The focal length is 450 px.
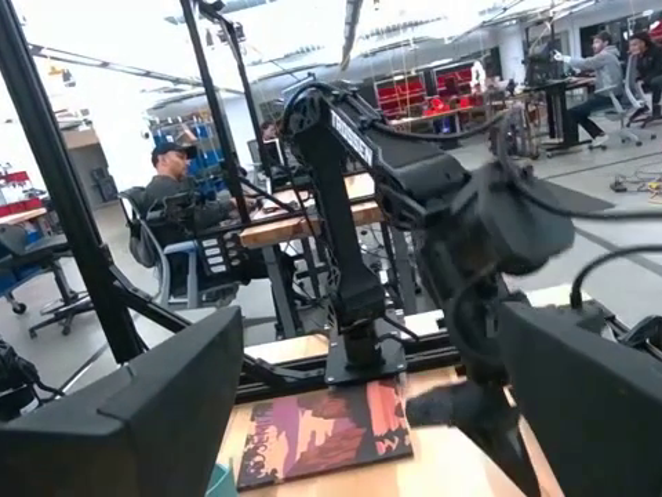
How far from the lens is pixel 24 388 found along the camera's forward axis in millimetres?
742

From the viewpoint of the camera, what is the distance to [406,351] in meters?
0.709

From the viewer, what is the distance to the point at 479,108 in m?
5.329

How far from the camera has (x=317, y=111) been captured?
539 mm

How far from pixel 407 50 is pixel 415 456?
5.203 m

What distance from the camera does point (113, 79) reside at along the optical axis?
453.0 centimetres

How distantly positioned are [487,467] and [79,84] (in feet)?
16.992

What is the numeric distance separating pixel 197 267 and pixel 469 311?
1.885 meters

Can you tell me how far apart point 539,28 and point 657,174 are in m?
2.221

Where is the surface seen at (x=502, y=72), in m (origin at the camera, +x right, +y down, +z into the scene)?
(2.039, -2.083, 5.205)

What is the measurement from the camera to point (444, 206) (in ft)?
1.177

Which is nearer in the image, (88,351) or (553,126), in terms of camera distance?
(88,351)

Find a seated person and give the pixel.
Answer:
(181, 171)

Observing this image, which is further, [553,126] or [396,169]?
[553,126]

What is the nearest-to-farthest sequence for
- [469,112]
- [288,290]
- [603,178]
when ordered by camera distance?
[288,290], [603,178], [469,112]

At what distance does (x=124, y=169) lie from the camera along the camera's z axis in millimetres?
4755

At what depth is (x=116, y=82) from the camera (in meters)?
4.545

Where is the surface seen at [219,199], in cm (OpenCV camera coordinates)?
(-53.0, -23.5, 214.3)
